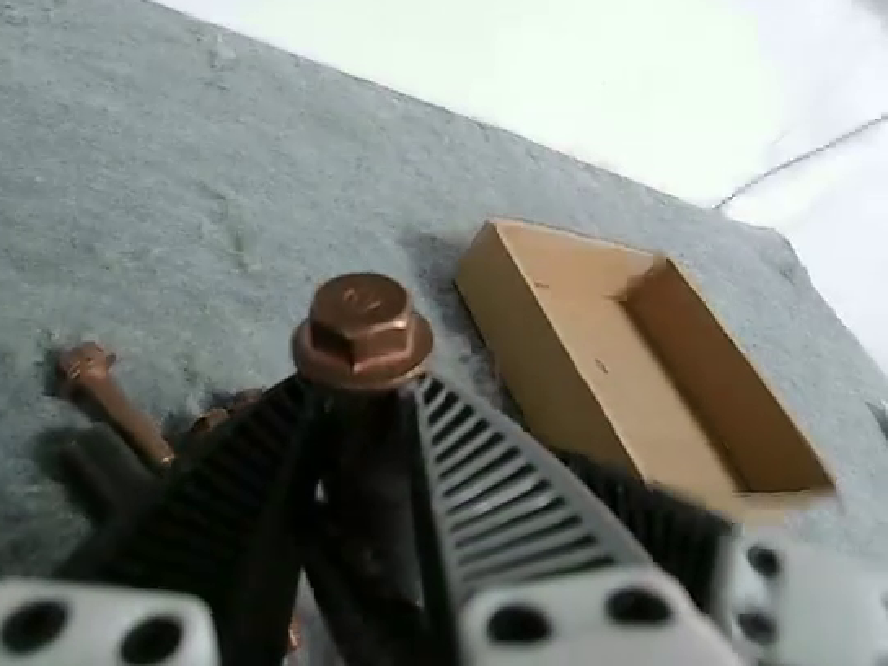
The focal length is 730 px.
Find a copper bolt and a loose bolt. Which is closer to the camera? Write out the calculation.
Copper bolt: pixel (364, 329), depth ≈ 11.2 cm
Loose bolt: pixel (108, 394), depth ≈ 23.6 cm
Comparison: 11.2 < 23.6
Closer to the camera: copper bolt
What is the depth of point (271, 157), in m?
0.375
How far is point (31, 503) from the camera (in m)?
0.202
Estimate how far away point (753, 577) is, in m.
0.120
